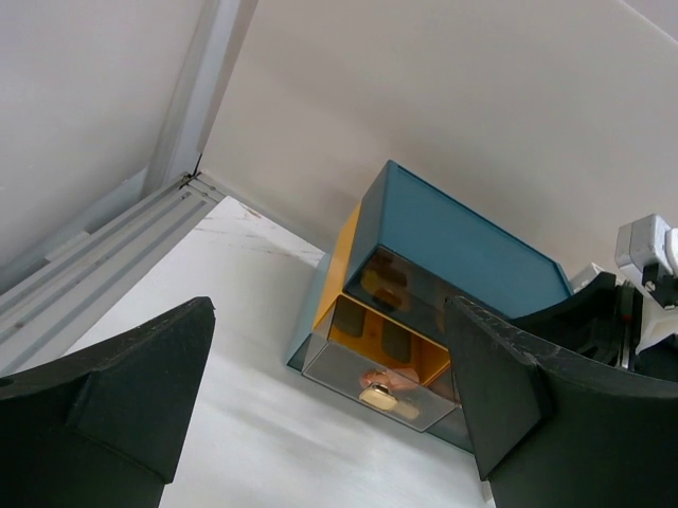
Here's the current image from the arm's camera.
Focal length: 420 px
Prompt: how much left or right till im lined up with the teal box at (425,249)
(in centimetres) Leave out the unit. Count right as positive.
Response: 9.8

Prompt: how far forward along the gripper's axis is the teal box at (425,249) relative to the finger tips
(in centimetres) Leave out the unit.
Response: 21.5

